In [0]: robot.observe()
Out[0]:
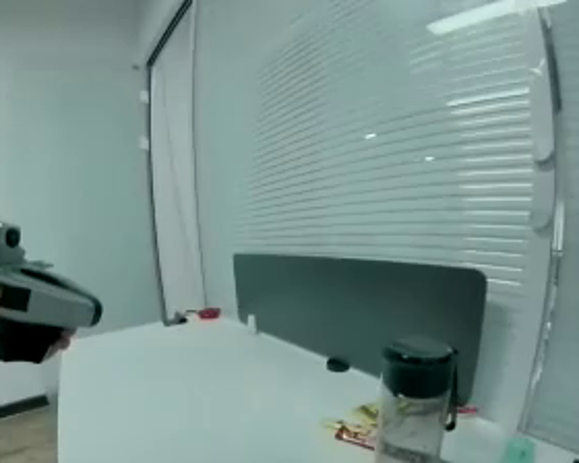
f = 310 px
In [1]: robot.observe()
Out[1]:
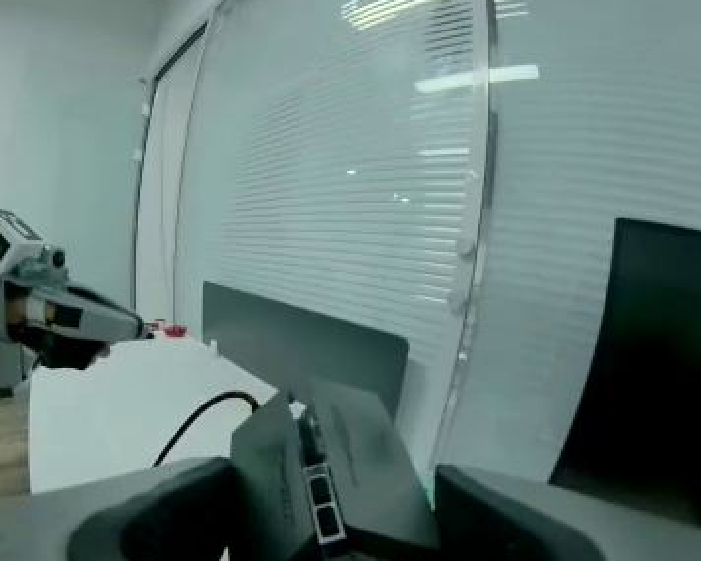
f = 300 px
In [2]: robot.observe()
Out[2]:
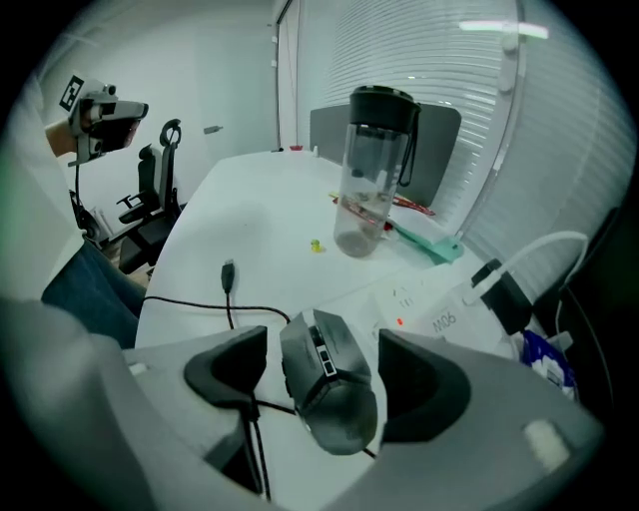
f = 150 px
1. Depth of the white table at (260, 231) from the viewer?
~261 mm
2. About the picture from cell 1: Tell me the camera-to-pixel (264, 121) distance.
~896 mm
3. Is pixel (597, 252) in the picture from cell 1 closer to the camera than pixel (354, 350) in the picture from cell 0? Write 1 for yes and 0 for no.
1
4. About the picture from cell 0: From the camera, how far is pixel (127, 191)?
~2112 mm
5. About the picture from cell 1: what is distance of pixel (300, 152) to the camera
~788 mm
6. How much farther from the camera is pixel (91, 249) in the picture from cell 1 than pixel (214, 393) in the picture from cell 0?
1075 mm
